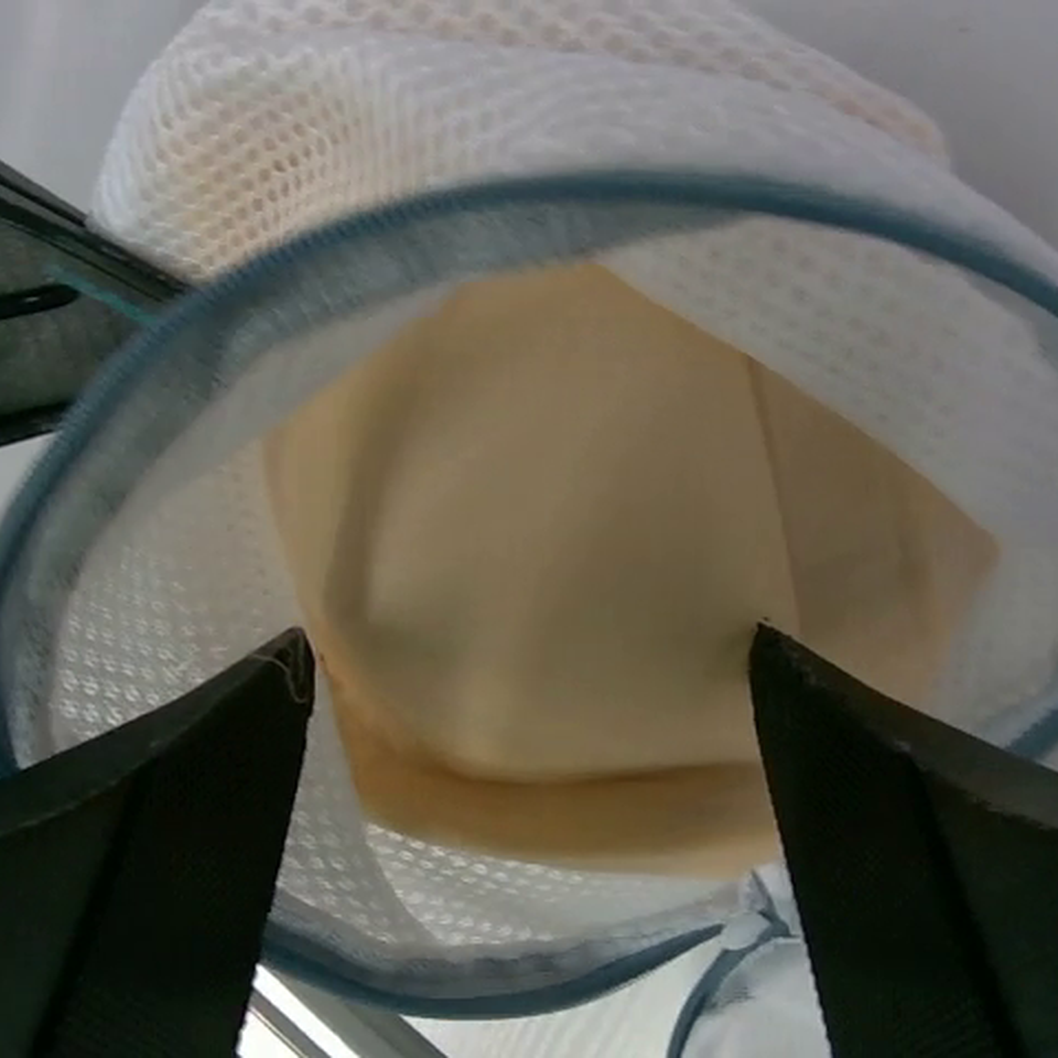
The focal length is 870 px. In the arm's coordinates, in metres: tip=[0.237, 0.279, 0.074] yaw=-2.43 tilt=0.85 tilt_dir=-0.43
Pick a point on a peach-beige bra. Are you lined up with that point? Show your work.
Peach-beige bra: at (589, 571)
Where the gripper would land if it went straight down: (529, 651)
Gap right in the image ≈ 0.013 m
Gap up in the image ≈ 0.015 m
Image right, in the arm's axes = (cos(yaw), sin(yaw)) = (cos(-2.43), sin(-2.43)) = (-0.757, -0.653)
Image up, in the arm's axes = (-sin(yaw), cos(yaw)) = (0.653, -0.757)
Move = gap right × image right + gap up × image up = 0.013 × (-0.757, -0.653) + 0.015 × (0.653, -0.757) = (0.000, -0.020) m
New position = tip + move = (0.237, 0.279) + (0.000, -0.020) = (0.237, 0.259) m
Length of the move = √(0.000² + (-0.020)²) = 0.02000 m
Lined up (within 0.02 m)? 0.02000 ≥ 0.02, so no
